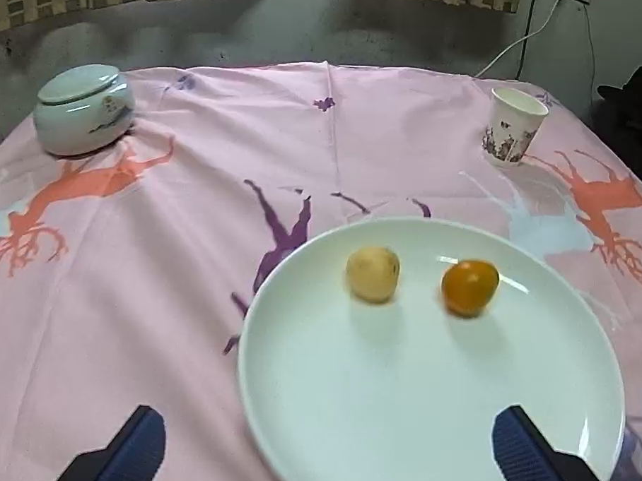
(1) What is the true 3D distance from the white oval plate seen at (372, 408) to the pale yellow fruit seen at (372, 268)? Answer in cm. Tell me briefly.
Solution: 9.7 cm or so.
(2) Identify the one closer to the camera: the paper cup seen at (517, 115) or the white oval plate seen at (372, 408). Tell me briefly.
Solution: The white oval plate, I think.
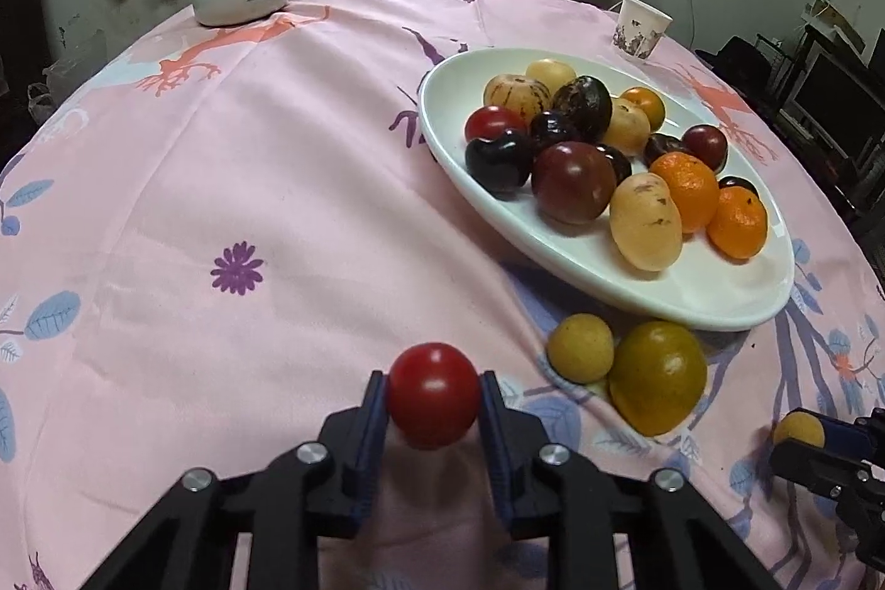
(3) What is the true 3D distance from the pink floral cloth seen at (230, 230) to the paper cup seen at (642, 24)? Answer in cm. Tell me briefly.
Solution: 50.1 cm or so.
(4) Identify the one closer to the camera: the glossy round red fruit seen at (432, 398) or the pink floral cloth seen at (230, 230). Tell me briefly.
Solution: The glossy round red fruit, I think.
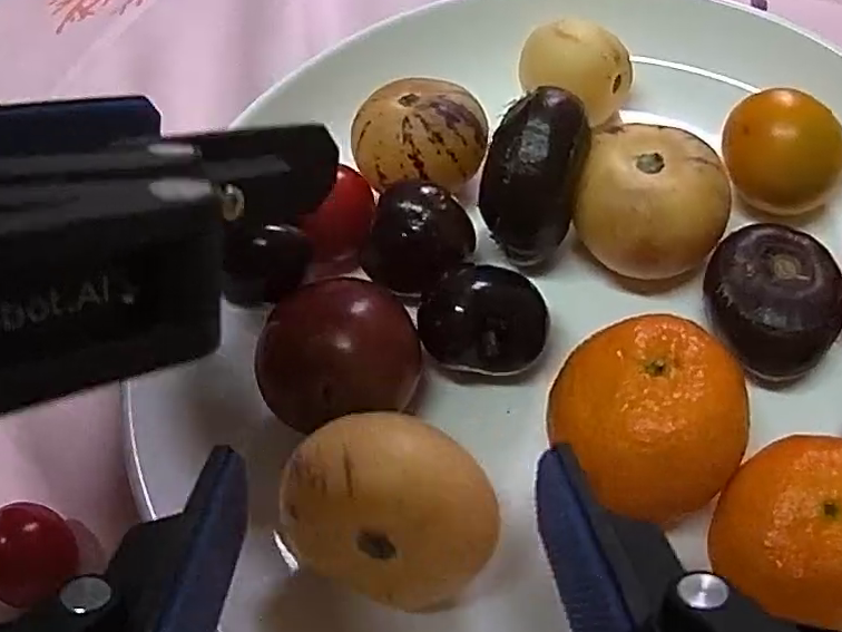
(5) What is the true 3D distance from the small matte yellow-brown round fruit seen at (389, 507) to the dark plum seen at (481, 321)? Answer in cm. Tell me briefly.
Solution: 5.9 cm or so.
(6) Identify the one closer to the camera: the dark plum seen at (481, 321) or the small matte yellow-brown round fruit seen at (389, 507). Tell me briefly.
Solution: The small matte yellow-brown round fruit, I think.
